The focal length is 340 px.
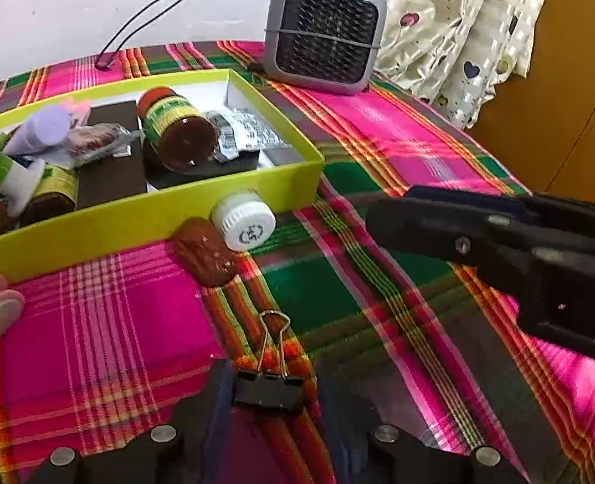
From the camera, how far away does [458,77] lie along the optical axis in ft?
2.62

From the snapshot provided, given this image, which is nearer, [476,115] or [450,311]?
[450,311]

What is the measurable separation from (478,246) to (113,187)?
15.4cm

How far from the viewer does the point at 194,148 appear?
166 mm

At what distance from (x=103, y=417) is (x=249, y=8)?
679 millimetres

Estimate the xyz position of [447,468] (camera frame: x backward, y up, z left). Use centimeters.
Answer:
(-6.2, -5.3, -3.7)

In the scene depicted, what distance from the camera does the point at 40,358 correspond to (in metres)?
0.11

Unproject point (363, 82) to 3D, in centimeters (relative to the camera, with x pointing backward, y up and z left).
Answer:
(-34.0, 17.6, -7.3)

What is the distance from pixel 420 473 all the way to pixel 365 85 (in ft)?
1.21

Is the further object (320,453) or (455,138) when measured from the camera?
(455,138)

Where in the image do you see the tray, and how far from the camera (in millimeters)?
[103,234], 140 millimeters

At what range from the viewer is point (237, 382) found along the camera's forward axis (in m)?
0.12

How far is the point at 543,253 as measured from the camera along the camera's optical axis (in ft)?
0.20

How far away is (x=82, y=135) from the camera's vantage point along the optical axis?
148mm

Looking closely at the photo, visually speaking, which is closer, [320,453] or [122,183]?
[320,453]

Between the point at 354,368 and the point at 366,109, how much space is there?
0.29m

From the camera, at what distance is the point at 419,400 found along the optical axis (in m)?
0.13

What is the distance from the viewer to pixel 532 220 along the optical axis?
0.11m
